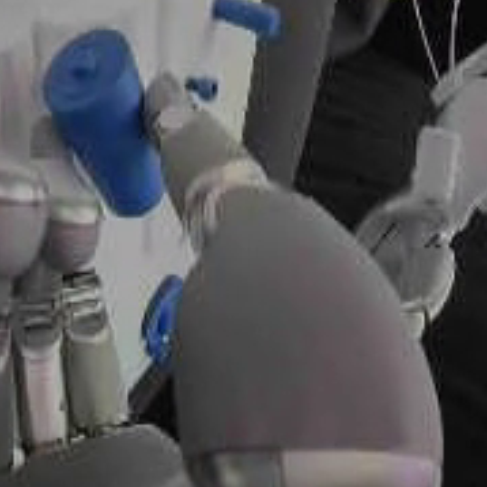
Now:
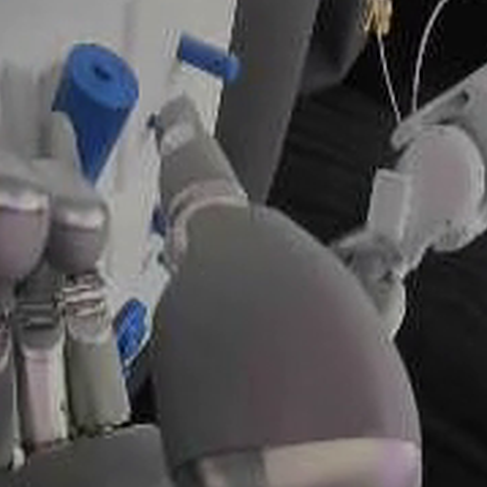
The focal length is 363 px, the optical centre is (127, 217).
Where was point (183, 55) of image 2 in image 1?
[220, 12]
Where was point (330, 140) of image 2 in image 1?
[358, 105]
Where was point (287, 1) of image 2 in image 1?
out of view
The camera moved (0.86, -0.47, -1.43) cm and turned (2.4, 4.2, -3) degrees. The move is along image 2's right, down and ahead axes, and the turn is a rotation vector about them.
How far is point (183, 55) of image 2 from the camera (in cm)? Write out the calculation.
In image 1: (220, 12)
Lens distortion: too large to triangulate
Depth ≈ 23.6 cm
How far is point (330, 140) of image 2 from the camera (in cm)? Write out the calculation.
In image 1: (358, 105)
Lens distortion: too large to triangulate
Depth ≈ 181.6 cm
